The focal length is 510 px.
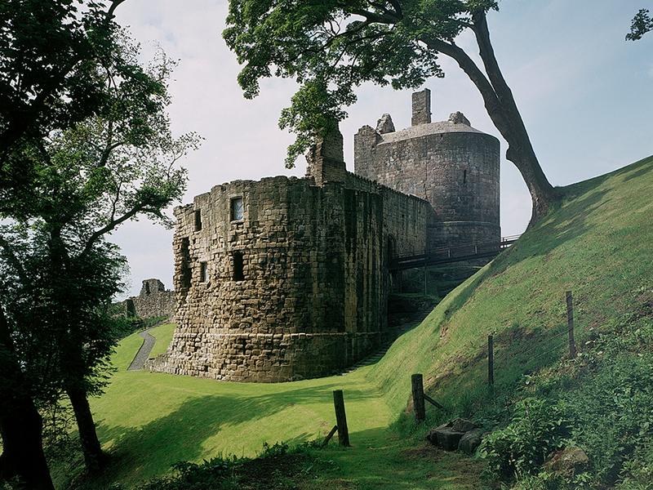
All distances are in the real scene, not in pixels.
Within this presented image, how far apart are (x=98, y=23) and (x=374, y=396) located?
12542 millimetres

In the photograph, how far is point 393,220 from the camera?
32031mm

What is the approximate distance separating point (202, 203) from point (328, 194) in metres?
6.62

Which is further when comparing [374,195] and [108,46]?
[374,195]

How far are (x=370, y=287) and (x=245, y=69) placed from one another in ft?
35.5

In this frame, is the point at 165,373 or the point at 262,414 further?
the point at 165,373

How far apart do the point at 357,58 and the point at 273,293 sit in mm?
10060

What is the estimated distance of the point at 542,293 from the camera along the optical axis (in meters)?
12.2

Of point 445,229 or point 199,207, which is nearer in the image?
point 199,207

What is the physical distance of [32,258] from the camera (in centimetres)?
1406

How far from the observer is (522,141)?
18.7 m

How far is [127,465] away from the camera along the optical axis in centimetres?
1545

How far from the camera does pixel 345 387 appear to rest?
691 inches

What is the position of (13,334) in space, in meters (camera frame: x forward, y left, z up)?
(13.48, 8.29, -2.37)

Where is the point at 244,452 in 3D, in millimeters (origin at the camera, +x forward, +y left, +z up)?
(12859, 2073, -5250)

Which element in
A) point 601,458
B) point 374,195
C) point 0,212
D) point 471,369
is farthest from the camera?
point 374,195

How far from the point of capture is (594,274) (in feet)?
36.5

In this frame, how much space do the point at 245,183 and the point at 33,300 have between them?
1017 centimetres

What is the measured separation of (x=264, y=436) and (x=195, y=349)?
1129cm

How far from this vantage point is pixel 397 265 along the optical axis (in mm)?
29266

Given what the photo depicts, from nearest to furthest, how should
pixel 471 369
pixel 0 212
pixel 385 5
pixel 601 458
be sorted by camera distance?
pixel 601 458 → pixel 471 369 → pixel 0 212 → pixel 385 5

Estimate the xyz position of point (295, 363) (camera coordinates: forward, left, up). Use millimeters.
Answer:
(20750, 1282, -4844)

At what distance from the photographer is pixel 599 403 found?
6.36 meters
